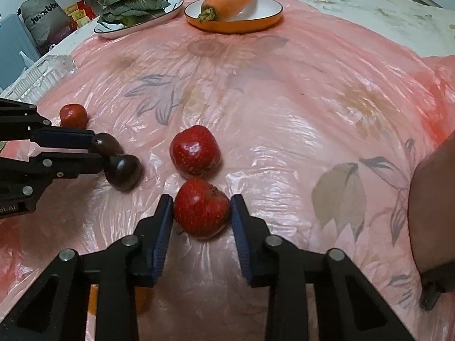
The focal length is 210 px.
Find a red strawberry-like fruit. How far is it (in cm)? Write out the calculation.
Pixel: (202, 208)
Opposite edges: (177, 194), (224, 225)
Apparent size = √((224 − 177)² + (225 − 194)²) = 56 px
Real size ≈ 3.0 cm
Depth = focal length × real size / apparent size = 210 × 3.0 / 56 = 11.2 cm
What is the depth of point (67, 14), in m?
1.213
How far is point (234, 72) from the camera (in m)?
0.209
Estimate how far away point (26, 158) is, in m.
0.185
